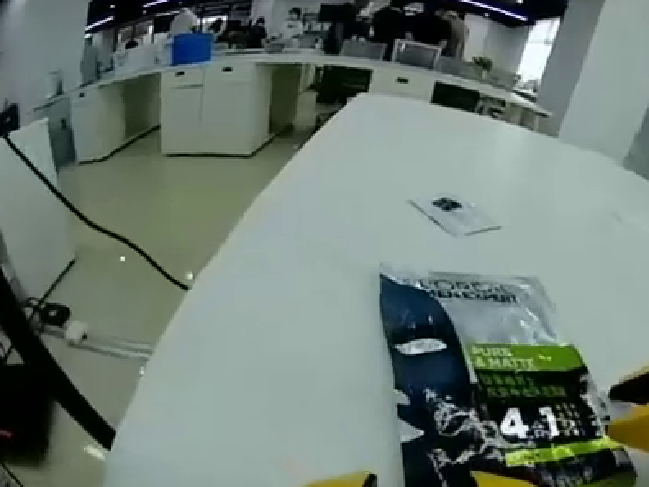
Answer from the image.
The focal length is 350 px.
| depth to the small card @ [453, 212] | 299 millimetres |
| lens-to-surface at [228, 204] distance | 1935 millimetres |
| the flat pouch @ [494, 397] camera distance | 135 millimetres |
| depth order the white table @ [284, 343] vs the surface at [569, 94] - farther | the surface at [569, 94] |
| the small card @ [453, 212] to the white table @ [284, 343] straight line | 206 millimetres |
